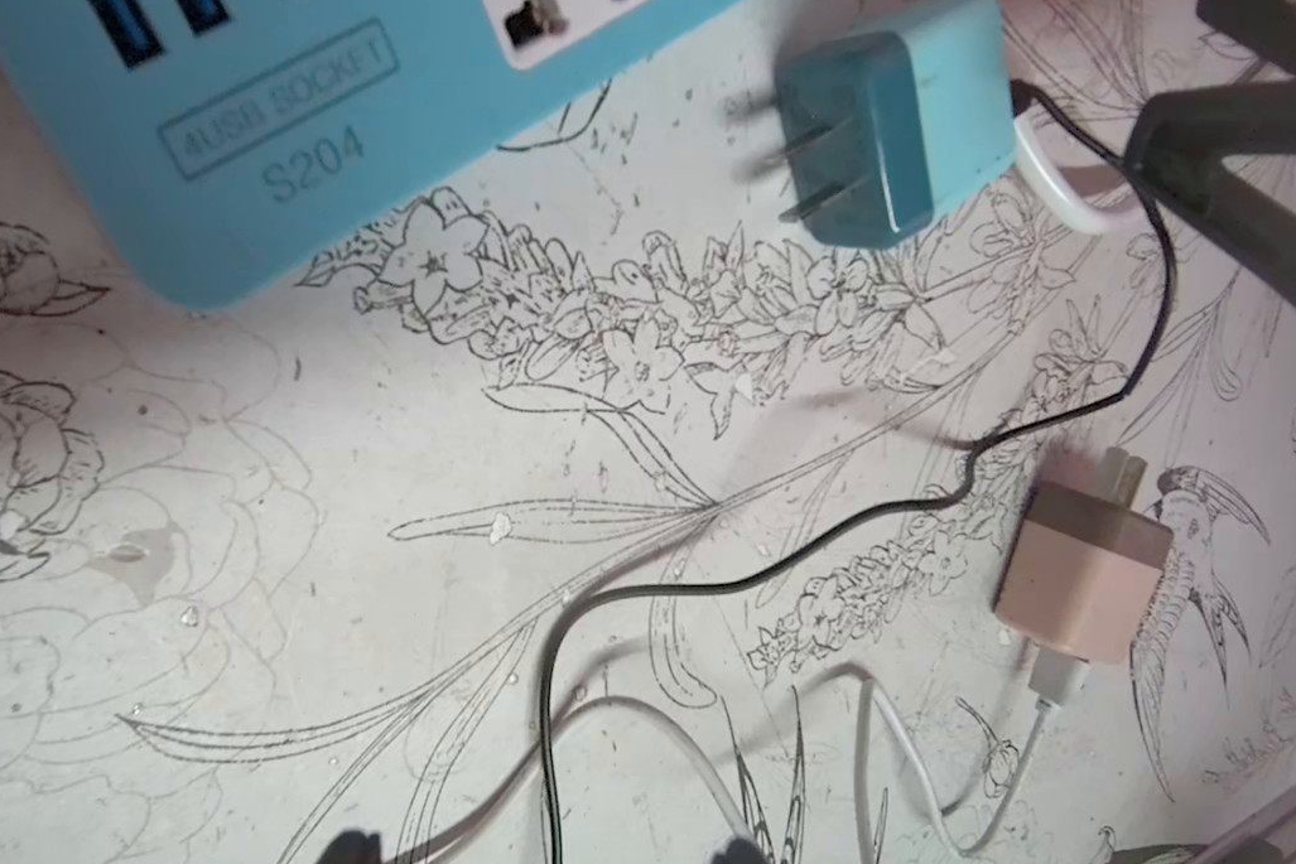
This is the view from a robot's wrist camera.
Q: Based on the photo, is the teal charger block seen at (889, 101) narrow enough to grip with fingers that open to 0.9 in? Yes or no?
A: no
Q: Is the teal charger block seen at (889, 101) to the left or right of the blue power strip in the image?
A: right
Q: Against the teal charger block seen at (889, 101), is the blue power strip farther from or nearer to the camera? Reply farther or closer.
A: closer
